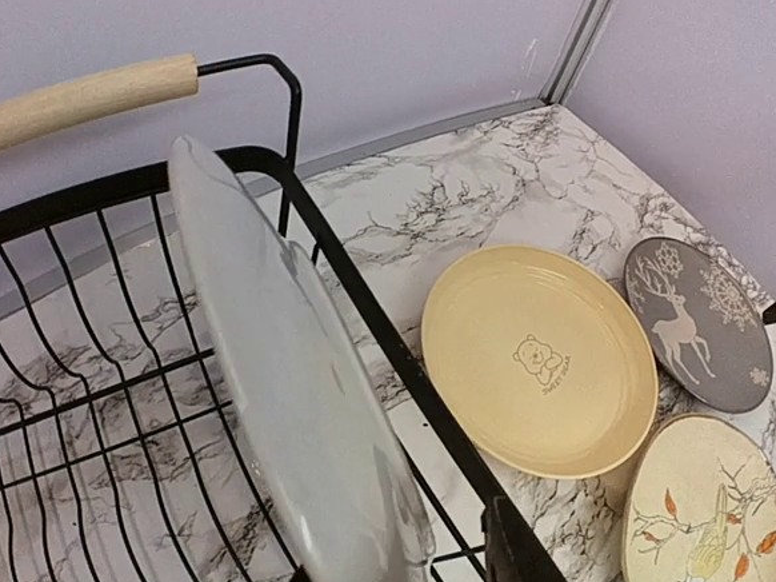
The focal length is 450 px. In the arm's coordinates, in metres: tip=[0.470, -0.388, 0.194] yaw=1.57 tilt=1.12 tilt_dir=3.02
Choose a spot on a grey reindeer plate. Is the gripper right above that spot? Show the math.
Grey reindeer plate: pixel (703, 325)
Going straight down, the gripper lands at: (354, 564)
Gap right in the image ≈ 0.343 m
Gap up in the image ≈ 0.208 m
Image right, in the arm's axes = (cos(yaw), sin(yaw)) = (cos(1.57), sin(1.57)) = (0.001, 1.000)
Image up, in the arm's axes = (-sin(yaw), cos(yaw)) = (-1.000, 0.001)
Move = gap right * image right + gap up * image up = 0.343 * (0.001, 1.000) + 0.208 * (-1.000, 0.001) = (-0.208, 0.343) m
Goal = tip + move = (0.470, -0.388) + (-0.208, 0.343) = (0.262, -0.045) m
Length of the move = sqrt((-0.208)^2 + 0.343^2) = 0.401 m
Lined up (within 0.02 m)? 0.401 >= 0.02, so no
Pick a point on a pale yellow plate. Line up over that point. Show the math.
Pale yellow plate: pixel (540, 362)
Going straight down, the gripper lands at: (354, 564)
Gap right in the image ≈ 0.135 m
Gap up in the image ≈ 0.151 m
Image right, in the arm's axes = (cos(yaw), sin(yaw)) = (cos(1.57), sin(1.57)) = (0.001, 1.000)
Image up, in the arm's axes = (-sin(yaw), cos(yaw)) = (-1.000, 0.001)
Move = gap right * image right + gap up * image up = 0.135 * (0.001, 1.000) + 0.151 * (-1.000, 0.001) = (-0.151, 0.135) m
Goal = tip + move = (0.470, -0.388) + (-0.151, 0.135) = (0.319, -0.253) m
Length of the move = sqrt((-0.151)^2 + 0.135^2) = 0.203 m
Lined up to begin with (within 0.02 m)? 0.203 >= 0.02, so no
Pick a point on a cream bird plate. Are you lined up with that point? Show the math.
Cream bird plate: pixel (706, 515)
Going straight down, the gripper lands at: (354, 564)
Gap right in the image ≈ 0.272 m
Gap up in the image ≈ 0.014 m
Image right, in the arm's axes = (cos(yaw), sin(yaw)) = (cos(1.57), sin(1.57)) = (0.001, 1.000)
Image up, in the arm's axes = (-sin(yaw), cos(yaw)) = (-1.000, 0.001)
Move = gap right * image right + gap up * image up = 0.272 * (0.001, 1.000) + 0.014 * (-1.000, 0.001) = (-0.014, 0.272) m
Goal = tip + move = (0.470, -0.388) + (-0.014, 0.272) = (0.456, -0.116) m
Length of the move = sqrt((-0.014)^2 + 0.272^2) = 0.272 m
Lined up (within 0.02 m)? 0.272 >= 0.02, so no
